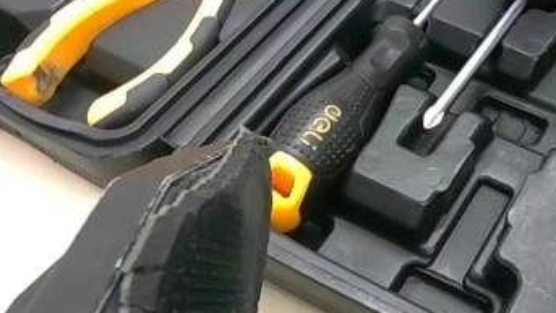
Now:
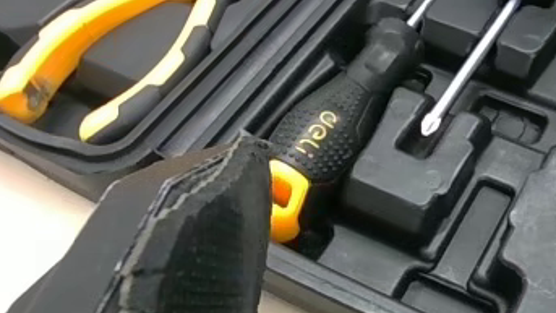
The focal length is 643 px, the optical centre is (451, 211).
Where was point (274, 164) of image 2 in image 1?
[277, 157]
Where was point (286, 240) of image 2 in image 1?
[287, 230]
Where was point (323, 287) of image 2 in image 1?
[323, 277]
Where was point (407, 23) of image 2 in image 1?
[413, 22]
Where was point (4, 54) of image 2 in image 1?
[14, 37]
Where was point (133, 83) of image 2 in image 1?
[142, 71]
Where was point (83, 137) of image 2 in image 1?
[91, 121]
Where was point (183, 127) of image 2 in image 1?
[190, 115]
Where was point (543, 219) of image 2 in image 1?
[541, 220]
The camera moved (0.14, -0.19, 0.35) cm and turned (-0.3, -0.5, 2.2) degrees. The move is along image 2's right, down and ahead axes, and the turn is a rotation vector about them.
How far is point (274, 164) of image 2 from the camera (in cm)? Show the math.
Match in image 1: (277, 157)
Lens distortion: small
Without the rotation = (277, 157) rotated by (0.3, 0.5, -2.2) degrees = (281, 160)
Shift in x = 281 - 274 = 7 px, too small to triangulate
Estimated depth ≈ 17.9 cm
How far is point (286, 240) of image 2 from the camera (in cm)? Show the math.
Match in image 1: (287, 230)
Lens distortion: small
Without the rotation = (287, 230) rotated by (0.3, 0.5, -2.2) degrees = (294, 233)
Shift in x = 294 - 286 = 8 px, too small to triangulate
Estimated depth ≈ 18.0 cm
